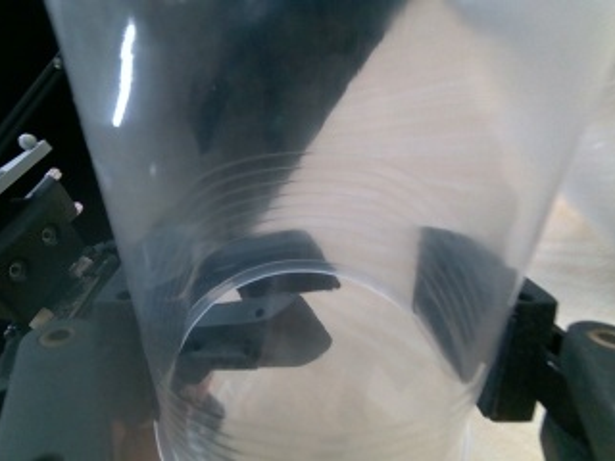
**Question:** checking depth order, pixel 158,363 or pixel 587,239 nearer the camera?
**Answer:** pixel 158,363

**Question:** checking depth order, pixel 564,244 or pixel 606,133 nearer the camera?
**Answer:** pixel 606,133

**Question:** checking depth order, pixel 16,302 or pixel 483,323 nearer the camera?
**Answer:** pixel 483,323

